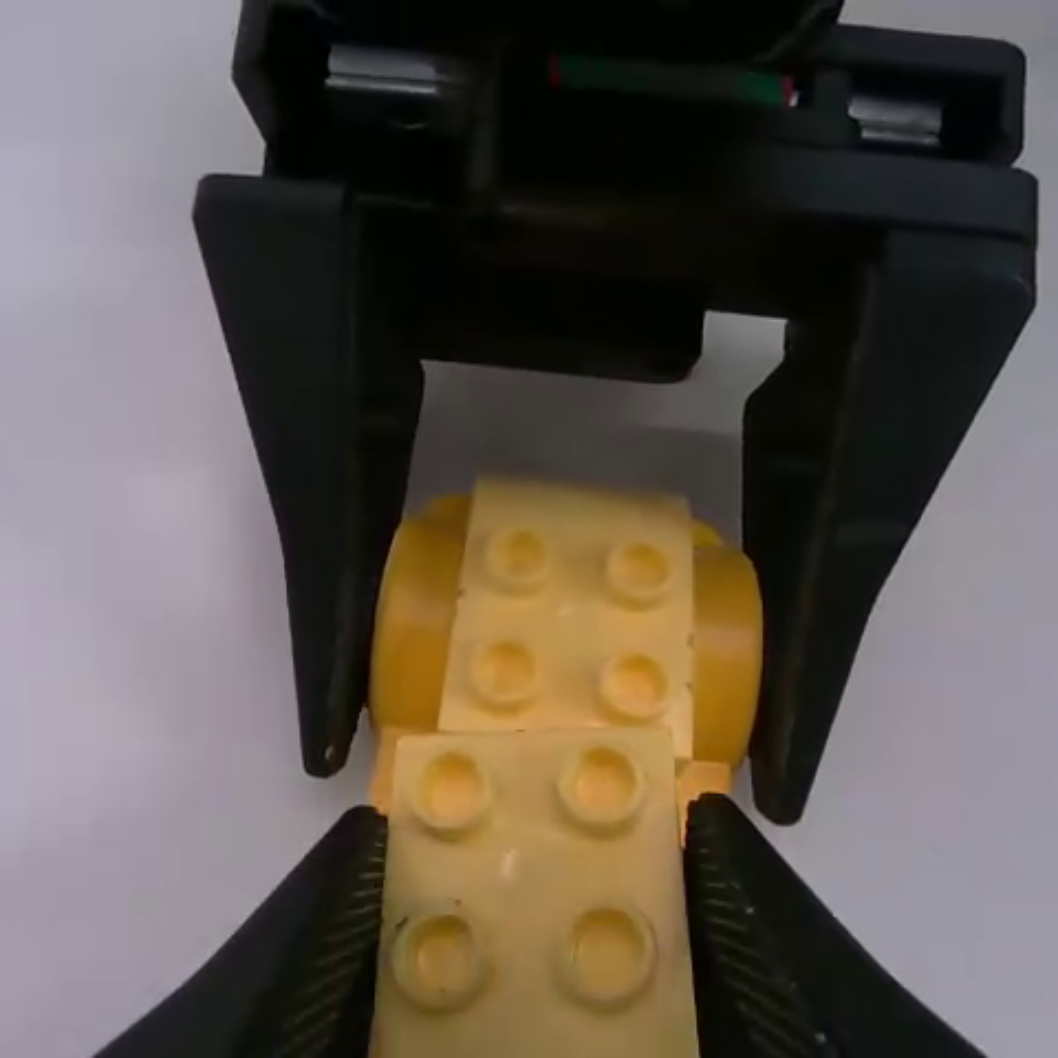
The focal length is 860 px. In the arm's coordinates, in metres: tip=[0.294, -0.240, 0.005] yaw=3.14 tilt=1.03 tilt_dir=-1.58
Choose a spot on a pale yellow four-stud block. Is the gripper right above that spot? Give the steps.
Pale yellow four-stud block: at (530, 882)
Spot straight below the gripper: (539, 849)
Offset right in the picture ≈ -0.001 m
Offset up in the picture ≈ -0.004 m
Picture right, in the arm's axes = (cos(yaw), sin(yaw)) = (cos(3.14), sin(3.14)) = (-1.000, 0.002)
Picture up, in the arm's axes = (-sin(yaw), cos(yaw)) = (-0.002, -1.000)
Move = offset right × picture right + offset up × picture up = -0.001 × (-1.000, 0.002) + (-0.004) × (-0.002, -1.000) = (0.001, 0.004) m
New position = tip + move = (0.294, -0.240) + (0.001, 0.004) = (0.295, -0.236) m
Distance to move = √(0.001² + 0.004²) = 0.004 m
Lined up (within 0.02 m)? 0.004 < 0.02, so yes
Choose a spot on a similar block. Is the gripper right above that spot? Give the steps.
Similar block: at (567, 594)
Spot straight below the gripper: (539, 849)
Offset right in the picture ≈ 0.005 m
Offset up in the picture ≈ 0.033 m
Picture right, in the arm's axes = (cos(yaw), sin(yaw)) = (cos(3.14), sin(3.14)) = (-1.000, 0.002)
Picture up, in the arm's axes = (-sin(yaw), cos(yaw)) = (-0.002, -1.000)
Move = offset right × picture right + offset up × picture up = 0.005 × (-1.000, 0.002) + 0.033 × (-0.002, -1.000) = (-0.005, -0.033) m
New position = tip + move = (0.294, -0.240) + (-0.005, -0.033) = (0.289, -0.273) m
Distance to move = √((-0.005)² + (-0.033)²) = 0.033 m
Lined up (within 0.02 m)? 0.033 ≥ 0.02, so no
